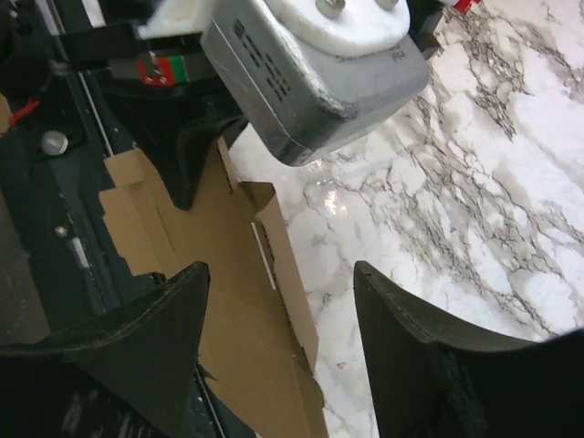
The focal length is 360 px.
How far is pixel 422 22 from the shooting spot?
88mm

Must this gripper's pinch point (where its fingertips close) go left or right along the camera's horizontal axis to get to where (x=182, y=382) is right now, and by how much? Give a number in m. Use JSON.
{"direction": "left", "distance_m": 0.029}

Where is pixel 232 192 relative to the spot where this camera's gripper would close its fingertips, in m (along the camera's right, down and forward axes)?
(-0.024, -0.033, 0.024)

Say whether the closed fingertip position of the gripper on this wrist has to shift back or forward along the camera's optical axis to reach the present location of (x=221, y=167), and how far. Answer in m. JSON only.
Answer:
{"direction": "forward", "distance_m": 0.021}

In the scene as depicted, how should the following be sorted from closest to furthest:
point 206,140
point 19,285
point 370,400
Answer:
point 206,140 → point 370,400 → point 19,285

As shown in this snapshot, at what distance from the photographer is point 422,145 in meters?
0.389

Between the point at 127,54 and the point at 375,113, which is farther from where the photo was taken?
the point at 127,54

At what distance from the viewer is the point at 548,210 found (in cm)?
37.4

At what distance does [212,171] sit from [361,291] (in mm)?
96

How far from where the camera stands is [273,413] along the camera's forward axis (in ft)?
0.827

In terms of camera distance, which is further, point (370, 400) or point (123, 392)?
point (370, 400)

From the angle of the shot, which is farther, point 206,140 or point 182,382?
point 206,140

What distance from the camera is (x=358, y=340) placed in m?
0.368

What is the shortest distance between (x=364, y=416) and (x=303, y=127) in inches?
14.46

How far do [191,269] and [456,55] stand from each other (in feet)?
1.319

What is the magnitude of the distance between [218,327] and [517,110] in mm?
381

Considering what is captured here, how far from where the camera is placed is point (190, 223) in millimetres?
225

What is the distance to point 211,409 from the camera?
1.214 feet

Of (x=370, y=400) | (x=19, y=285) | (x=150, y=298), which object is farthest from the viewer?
(x=19, y=285)

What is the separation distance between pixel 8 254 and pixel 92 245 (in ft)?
0.320

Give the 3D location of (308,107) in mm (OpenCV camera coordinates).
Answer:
(3, -21, 67)

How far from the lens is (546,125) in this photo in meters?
0.384

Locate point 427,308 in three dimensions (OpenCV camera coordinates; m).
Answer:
(0.034, 0.023, 0.091)

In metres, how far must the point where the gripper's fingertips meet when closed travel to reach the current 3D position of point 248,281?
0.054

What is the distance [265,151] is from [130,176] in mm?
172

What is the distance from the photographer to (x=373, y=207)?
15.10 inches

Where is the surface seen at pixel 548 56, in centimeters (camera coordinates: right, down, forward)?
(28.3, -18.3, 39.3)
